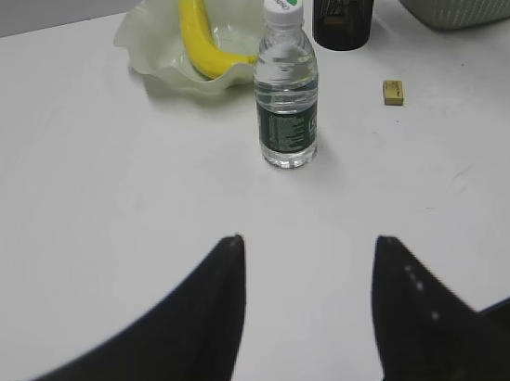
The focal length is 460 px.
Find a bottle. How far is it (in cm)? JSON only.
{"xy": [285, 75], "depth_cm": 37.0}
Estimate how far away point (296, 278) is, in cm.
37.6
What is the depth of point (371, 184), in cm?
44.4
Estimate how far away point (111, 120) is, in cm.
50.8
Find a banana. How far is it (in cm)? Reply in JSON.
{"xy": [211, 61], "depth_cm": 53.0}
